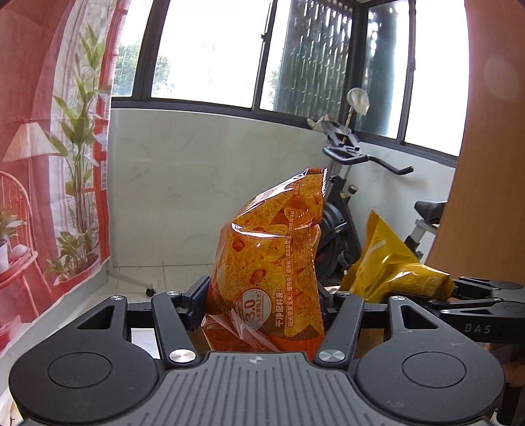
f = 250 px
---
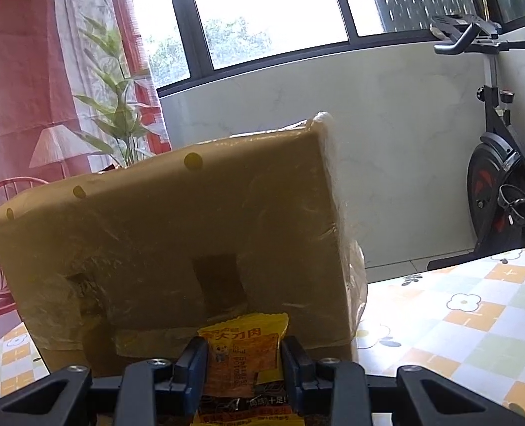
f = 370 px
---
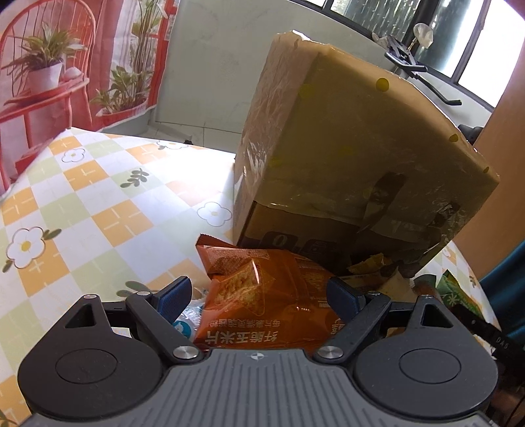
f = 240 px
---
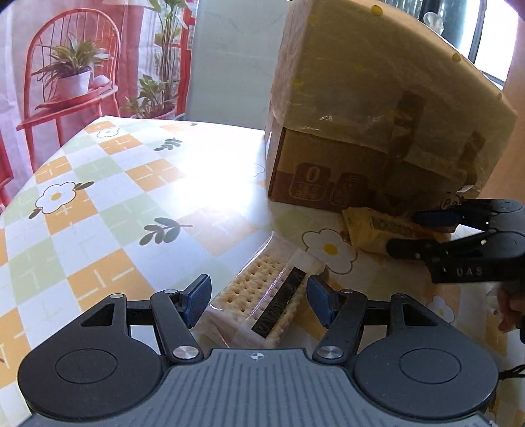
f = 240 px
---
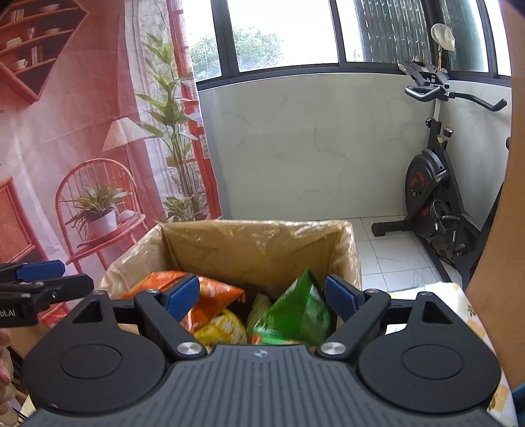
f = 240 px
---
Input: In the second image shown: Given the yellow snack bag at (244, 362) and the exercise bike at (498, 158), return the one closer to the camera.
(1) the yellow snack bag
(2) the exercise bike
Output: (1) the yellow snack bag
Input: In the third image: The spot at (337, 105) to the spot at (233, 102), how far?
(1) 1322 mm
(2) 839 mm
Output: (1) 1322 mm
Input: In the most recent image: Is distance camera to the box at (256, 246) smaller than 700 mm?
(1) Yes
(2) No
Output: (1) Yes
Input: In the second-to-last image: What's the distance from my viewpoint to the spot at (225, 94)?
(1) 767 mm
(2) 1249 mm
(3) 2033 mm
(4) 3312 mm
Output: (2) 1249 mm
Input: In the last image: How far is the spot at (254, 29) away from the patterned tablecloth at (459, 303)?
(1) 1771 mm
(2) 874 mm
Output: (1) 1771 mm
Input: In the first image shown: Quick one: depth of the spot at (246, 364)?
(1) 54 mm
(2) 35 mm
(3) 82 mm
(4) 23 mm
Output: (1) 54 mm
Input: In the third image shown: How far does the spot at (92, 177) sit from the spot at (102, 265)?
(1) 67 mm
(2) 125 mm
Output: (2) 125 mm
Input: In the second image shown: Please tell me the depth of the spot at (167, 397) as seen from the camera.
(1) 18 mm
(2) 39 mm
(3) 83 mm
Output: (3) 83 mm
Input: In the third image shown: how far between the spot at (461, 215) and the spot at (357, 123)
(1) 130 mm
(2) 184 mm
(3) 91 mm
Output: (2) 184 mm
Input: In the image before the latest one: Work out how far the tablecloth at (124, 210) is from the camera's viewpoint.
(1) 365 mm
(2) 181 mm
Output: (2) 181 mm
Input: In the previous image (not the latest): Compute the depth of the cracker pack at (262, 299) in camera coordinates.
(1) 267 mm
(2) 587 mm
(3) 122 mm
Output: (3) 122 mm
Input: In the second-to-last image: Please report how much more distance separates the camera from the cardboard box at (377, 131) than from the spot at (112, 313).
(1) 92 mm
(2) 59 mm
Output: (1) 92 mm
